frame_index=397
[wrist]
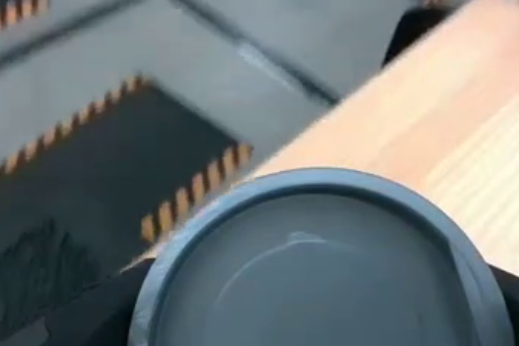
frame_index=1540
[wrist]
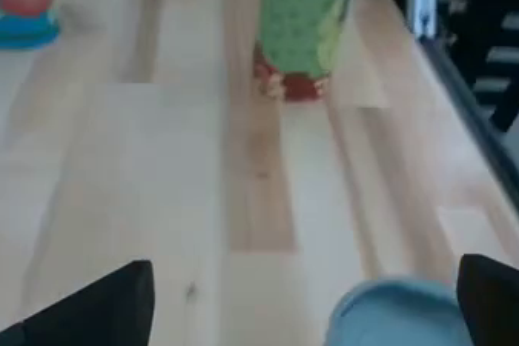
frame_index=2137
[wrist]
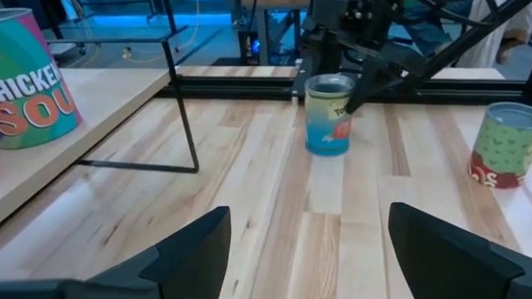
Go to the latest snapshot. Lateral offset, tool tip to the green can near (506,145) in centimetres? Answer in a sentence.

In the left-right direction, the green can near (506,145) is displaced from the claw by 24.7 cm to the right.

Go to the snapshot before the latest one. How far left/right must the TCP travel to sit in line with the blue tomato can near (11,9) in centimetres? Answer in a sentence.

In the left-right direction, the blue tomato can near (11,9) is displaced from the claw by 18.9 cm to the left.

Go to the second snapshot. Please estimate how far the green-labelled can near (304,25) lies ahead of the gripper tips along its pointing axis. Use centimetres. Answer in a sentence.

The remaining forward travel before the fingers are even with the green-labelled can near (304,25) is 25.0 cm.

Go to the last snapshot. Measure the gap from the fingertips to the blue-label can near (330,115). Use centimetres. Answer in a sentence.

The distance from the fingertips to the blue-label can near (330,115) is 32.3 cm.

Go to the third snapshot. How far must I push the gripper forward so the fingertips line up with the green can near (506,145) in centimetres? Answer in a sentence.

Measured along the approach axis, the fingertips are short of the green can near (506,145) by 24.5 cm.

